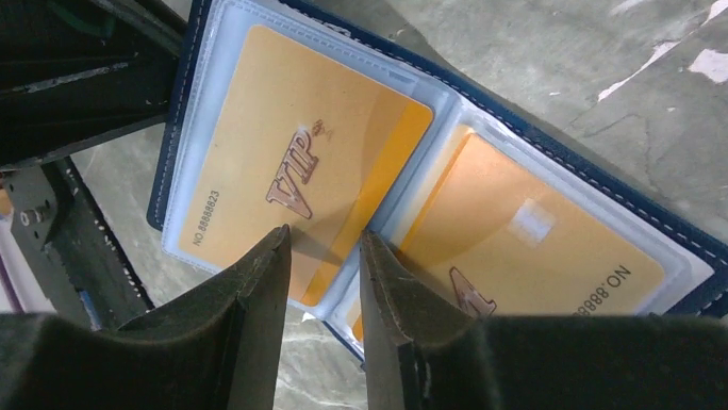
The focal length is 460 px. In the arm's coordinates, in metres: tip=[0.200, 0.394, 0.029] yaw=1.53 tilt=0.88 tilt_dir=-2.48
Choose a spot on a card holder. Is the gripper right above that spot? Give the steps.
Card holder: at (706, 268)
Going straight down, the gripper lands at: (322, 239)
Gap right in the picture ≈ 0.097 m
Gap up in the picture ≈ 0.012 m (measured in the arm's xy plane; from this camera angle, the point appears below the landing spot)
Picture right, in the arm's axes = (cos(yaw), sin(yaw)) = (cos(1.53), sin(1.53)) = (0.041, 0.999)
Picture up, in the arm's axes = (-sin(yaw), cos(yaw)) = (-0.999, 0.041)
Move = gap right × picture right + gap up × picture up = 0.097 × (0.041, 0.999) + 0.012 × (-0.999, 0.041) = (-0.008, 0.097) m
Goal = tip + move = (0.200, 0.394) + (-0.008, 0.097) = (0.192, 0.491) m
Distance to move = √((-0.008)² + 0.097²) = 0.097 m
Lined up (within 0.02 m)? 0.097 ≥ 0.02, so no
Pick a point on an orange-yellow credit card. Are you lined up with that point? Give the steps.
Orange-yellow credit card: at (317, 132)
Going straight down, the gripper lands at: (322, 239)
Gap right in the picture ≈ 0.003 m
Gap up in the picture ≈ 0.035 m
Picture right, in the arm's axes = (cos(yaw), sin(yaw)) = (cos(1.53), sin(1.53)) = (0.041, 0.999)
Picture up, in the arm's axes = (-sin(yaw), cos(yaw)) = (-0.999, 0.041)
Move = gap right × picture right + gap up × picture up = 0.003 × (0.041, 0.999) + 0.035 × (-0.999, 0.041) = (-0.035, 0.004) m
Goal = tip + move = (0.200, 0.394) + (-0.035, 0.004) = (0.165, 0.398) m
Distance to move = √((-0.035)² + 0.004²) = 0.035 m
Lined up (within 0.02 m)? 0.035 ≥ 0.02, so no
